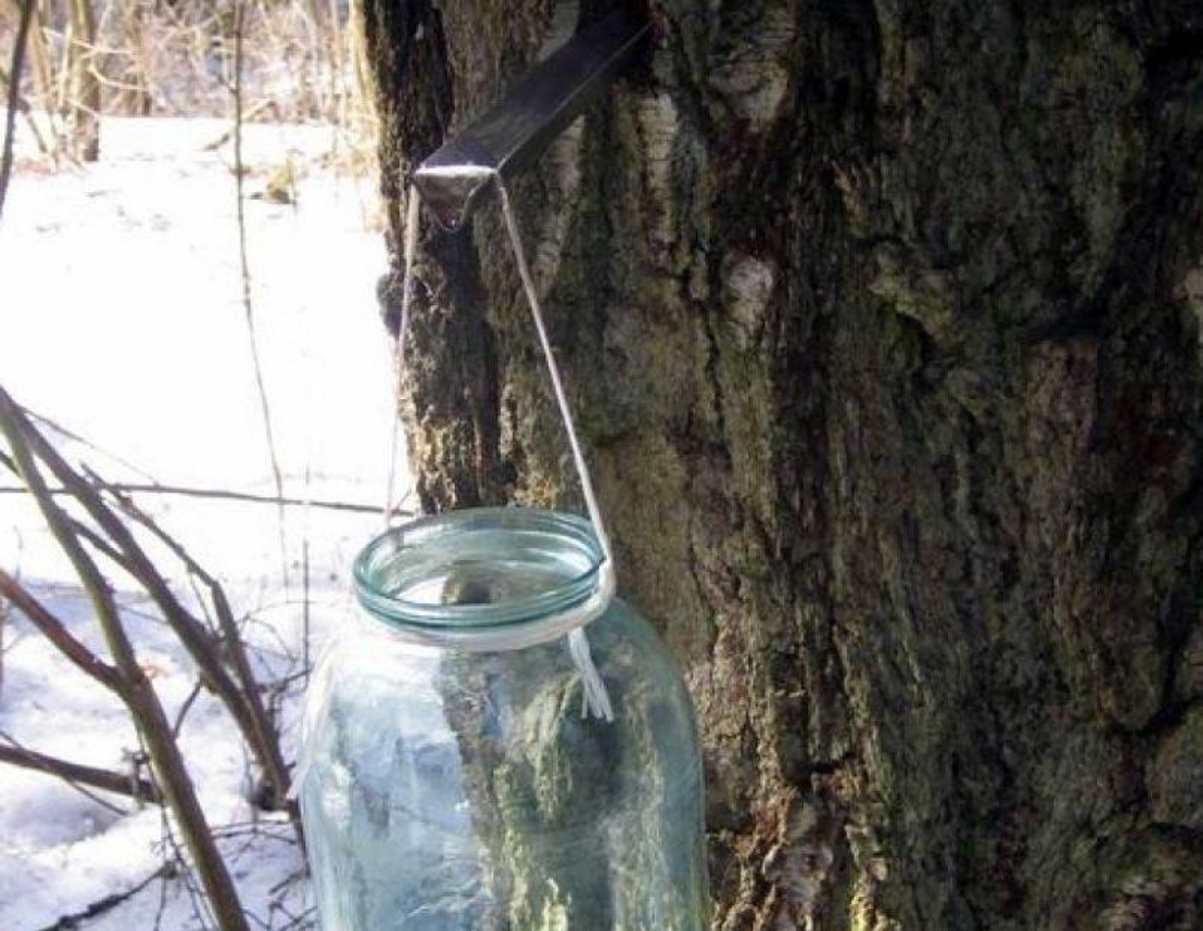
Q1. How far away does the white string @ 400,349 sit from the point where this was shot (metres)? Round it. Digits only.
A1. 0.81

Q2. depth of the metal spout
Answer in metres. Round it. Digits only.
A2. 0.80

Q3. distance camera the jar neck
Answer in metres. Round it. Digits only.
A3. 0.84

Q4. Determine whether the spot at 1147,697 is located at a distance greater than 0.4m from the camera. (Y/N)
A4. Y.

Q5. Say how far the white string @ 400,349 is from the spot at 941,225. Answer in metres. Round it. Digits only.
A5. 0.20

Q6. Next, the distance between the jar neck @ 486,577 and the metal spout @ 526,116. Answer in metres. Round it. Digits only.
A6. 0.16

